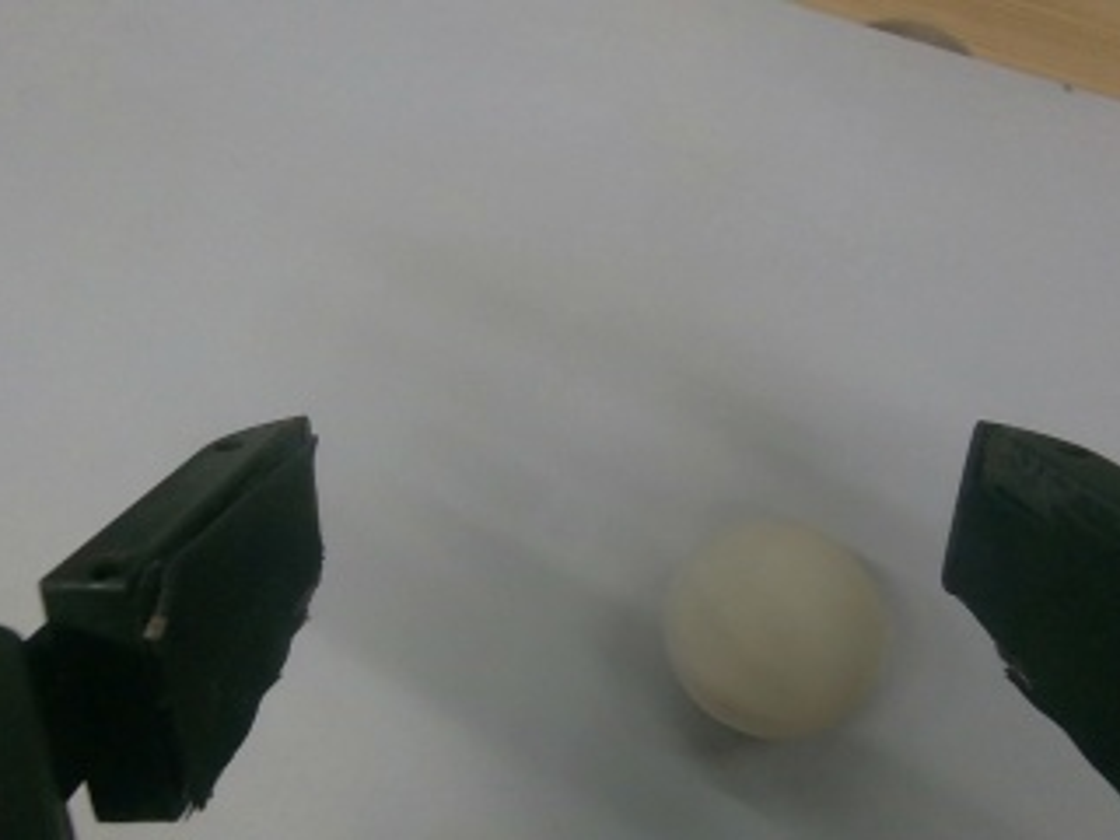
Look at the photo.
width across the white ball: 3.8 centimeters
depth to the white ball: 12.9 centimeters
